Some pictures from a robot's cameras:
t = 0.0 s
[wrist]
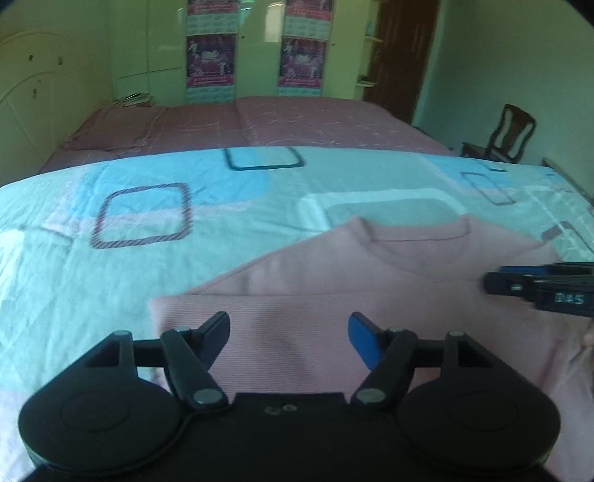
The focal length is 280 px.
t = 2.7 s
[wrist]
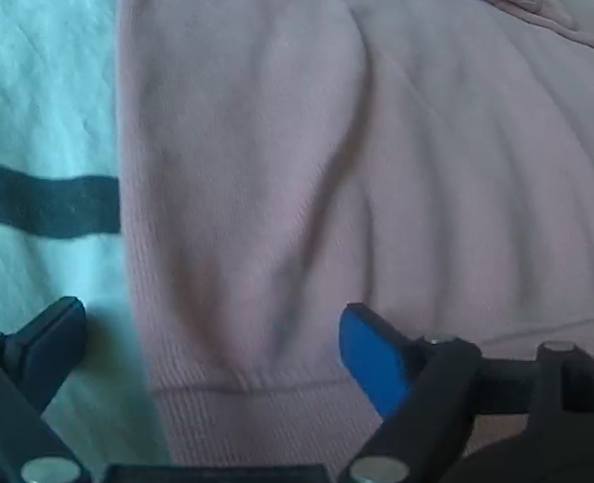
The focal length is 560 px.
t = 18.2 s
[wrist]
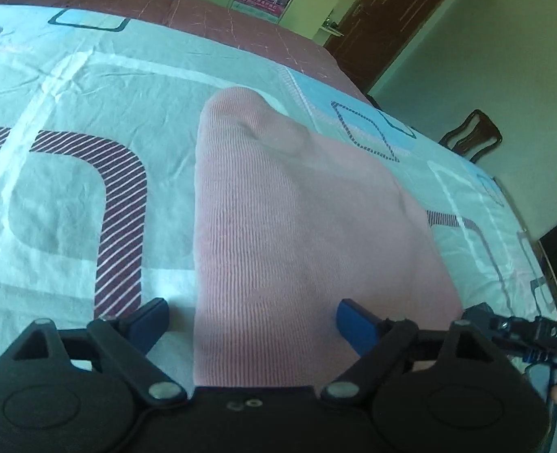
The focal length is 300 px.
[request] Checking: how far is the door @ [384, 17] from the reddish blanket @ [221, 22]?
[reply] roughly 7.4 feet
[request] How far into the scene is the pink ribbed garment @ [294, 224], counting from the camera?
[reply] roughly 0.6 feet
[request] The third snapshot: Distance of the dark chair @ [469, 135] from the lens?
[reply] roughly 6.9 feet
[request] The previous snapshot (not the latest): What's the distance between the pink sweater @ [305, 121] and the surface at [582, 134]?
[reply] roughly 0.6 feet
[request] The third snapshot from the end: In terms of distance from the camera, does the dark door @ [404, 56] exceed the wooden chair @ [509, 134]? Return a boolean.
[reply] true
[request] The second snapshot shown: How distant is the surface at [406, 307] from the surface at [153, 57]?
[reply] roughly 0.4 feet
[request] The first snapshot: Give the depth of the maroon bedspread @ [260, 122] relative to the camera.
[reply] roughly 3.8 feet
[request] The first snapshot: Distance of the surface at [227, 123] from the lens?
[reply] roughly 4.1 feet
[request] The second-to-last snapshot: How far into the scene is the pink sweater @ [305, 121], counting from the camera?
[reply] roughly 0.7 feet
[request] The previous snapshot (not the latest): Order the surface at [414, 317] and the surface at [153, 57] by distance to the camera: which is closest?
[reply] the surface at [414, 317]
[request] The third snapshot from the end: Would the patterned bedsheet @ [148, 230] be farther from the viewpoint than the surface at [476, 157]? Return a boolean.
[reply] false
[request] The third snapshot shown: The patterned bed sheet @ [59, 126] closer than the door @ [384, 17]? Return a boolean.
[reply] true
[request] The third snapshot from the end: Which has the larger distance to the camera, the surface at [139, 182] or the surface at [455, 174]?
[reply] the surface at [455, 174]
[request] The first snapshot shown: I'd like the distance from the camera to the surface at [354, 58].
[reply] roughly 6.4 feet
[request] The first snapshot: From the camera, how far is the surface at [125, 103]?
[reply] roughly 5.1 feet
